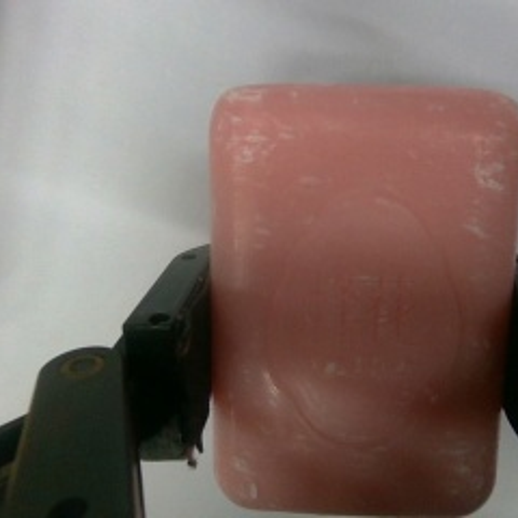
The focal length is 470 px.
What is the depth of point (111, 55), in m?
0.127
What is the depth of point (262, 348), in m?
0.072
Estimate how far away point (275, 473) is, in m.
0.074
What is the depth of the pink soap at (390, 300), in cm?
7.3
